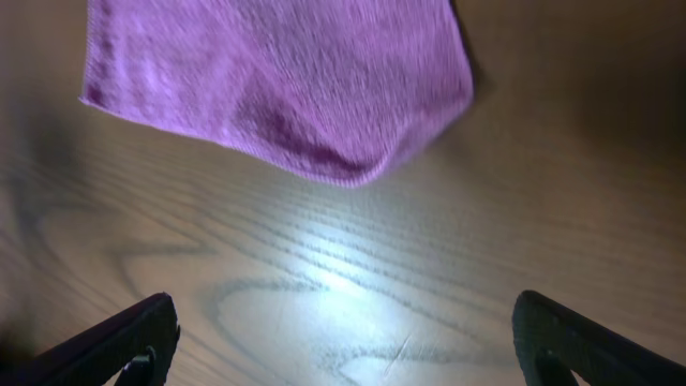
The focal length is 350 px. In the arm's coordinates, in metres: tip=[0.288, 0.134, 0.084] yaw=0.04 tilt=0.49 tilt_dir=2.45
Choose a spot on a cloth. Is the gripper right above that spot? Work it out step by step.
Cloth: pixel (319, 84)
Going straight down, the gripper lands at: (408, 239)
Offset right in the image ≈ -0.047 m
Offset up in the image ≈ 0.081 m
Image right, in the arm's axes = (cos(yaw), sin(yaw)) = (cos(0.04), sin(0.04)) = (0.999, 0.040)
Image up, in the arm's axes = (-sin(yaw), cos(yaw)) = (-0.040, 0.999)
Move = offset right * image right + offset up * image up = -0.047 * (0.999, 0.040) + 0.081 * (-0.040, 0.999) = (-0.050, 0.079) m
New position = tip + move = (0.288, 0.134) + (-0.050, 0.079) = (0.238, 0.213) m
Length of the move = sqrt((-0.050)^2 + 0.079^2) = 0.093 m
Lined up (within 0.02 m)? 0.093 >= 0.02, so no
